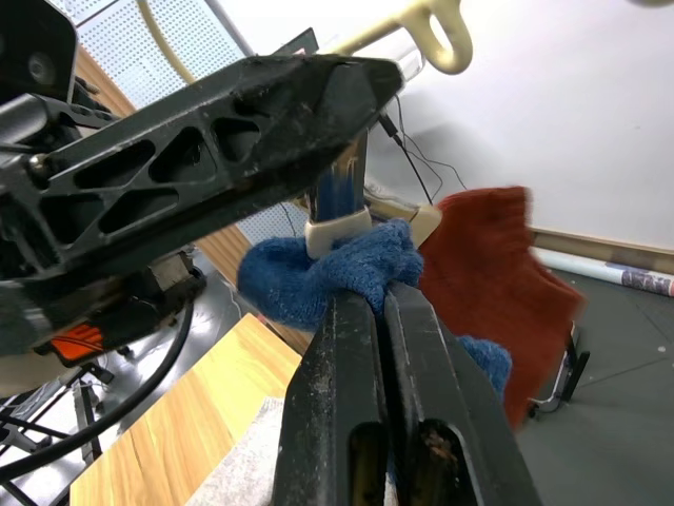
pixel (61, 172) z-depth (mm): 73
foreground pick, pixel (256, 183) vs pixel (316, 220): pixel (256, 183)
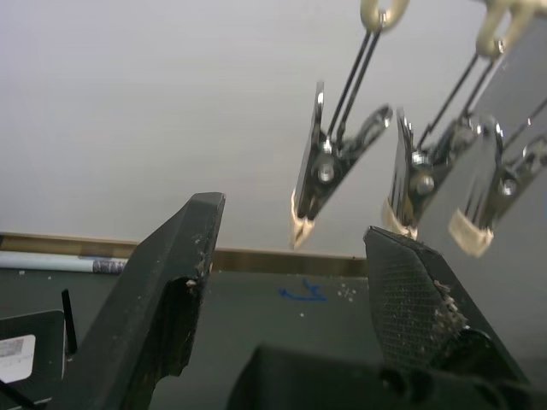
pixel (175, 292) z-depth (mm): 64
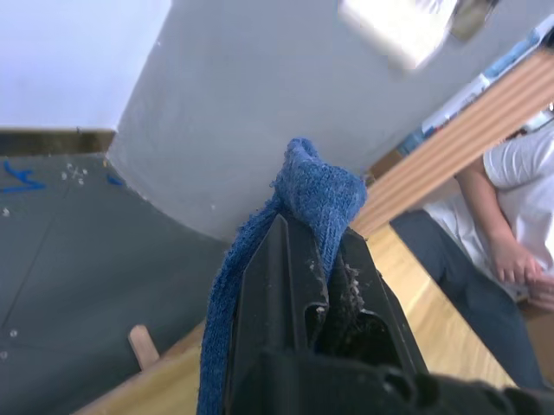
pixel (132, 127) z-depth (mm): 825
